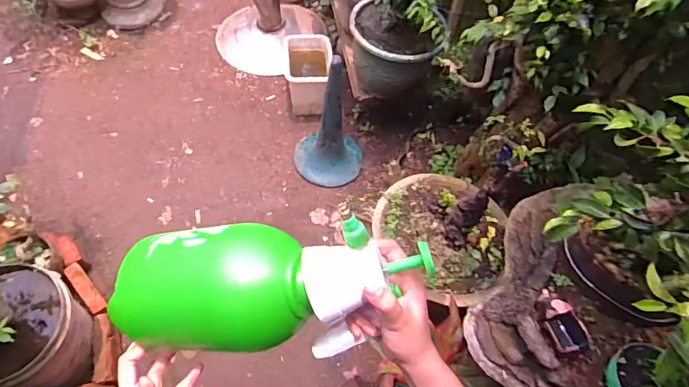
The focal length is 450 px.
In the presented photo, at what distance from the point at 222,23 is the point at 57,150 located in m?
1.05

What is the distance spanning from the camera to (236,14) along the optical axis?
2354 mm

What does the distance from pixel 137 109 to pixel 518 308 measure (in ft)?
5.90

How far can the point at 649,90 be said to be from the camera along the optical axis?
1.20 m

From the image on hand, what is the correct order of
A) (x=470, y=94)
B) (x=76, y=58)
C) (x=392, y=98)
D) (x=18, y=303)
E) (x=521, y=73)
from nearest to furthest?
(x=18, y=303), (x=521, y=73), (x=470, y=94), (x=392, y=98), (x=76, y=58)

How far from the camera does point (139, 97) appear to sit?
2040 millimetres

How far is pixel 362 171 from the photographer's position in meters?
1.88

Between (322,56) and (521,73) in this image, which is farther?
(322,56)

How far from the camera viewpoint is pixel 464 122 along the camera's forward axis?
5.910 ft

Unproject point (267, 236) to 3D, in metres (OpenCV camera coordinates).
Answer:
(-0.073, 0.040, 0.415)

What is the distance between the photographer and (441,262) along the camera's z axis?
121.3 cm

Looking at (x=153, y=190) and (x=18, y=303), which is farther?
(x=153, y=190)

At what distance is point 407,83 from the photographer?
6.075 ft

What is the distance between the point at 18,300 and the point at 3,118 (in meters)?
1.22

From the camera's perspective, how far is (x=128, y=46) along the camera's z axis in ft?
7.21

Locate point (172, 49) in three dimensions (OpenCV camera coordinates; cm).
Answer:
(-88.8, -74.2, 223.6)

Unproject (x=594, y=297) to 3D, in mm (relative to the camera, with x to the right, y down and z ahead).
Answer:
(494, 207, 937)

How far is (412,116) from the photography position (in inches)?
75.57

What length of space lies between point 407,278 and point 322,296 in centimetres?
8.7

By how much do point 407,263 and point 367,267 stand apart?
37mm

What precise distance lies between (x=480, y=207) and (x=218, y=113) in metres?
1.36

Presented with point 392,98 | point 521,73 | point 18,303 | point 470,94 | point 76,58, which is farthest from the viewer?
point 76,58

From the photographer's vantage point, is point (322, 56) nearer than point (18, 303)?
No
